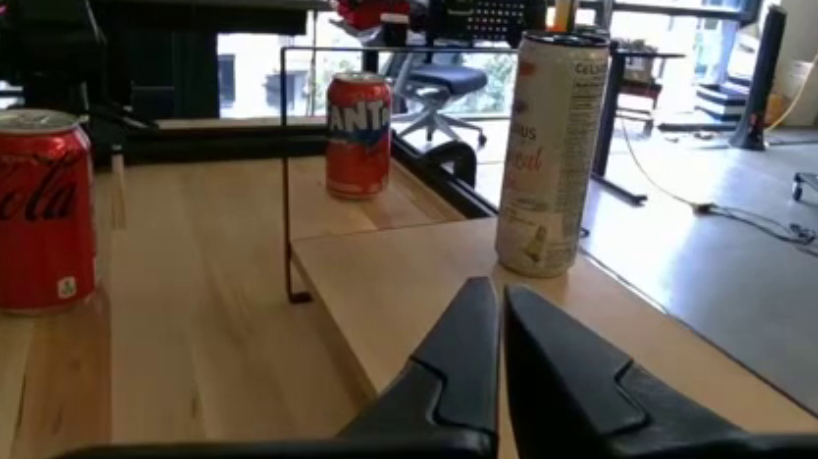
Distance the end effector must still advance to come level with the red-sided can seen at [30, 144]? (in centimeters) Ignoring sideways offset, the red-sided can seen at [30, 144] is ahead of the fingertips along the approach axis by 26.4 centimeters.
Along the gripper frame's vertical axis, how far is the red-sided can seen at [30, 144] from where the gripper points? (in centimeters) The up/down move of the end effector in its own frame that lines it up with the red-sided can seen at [30, 144] is 4.5 centimeters down.
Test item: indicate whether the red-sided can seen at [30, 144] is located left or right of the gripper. Relative to the end effector, the red-sided can seen at [30, 144] falls on the left.
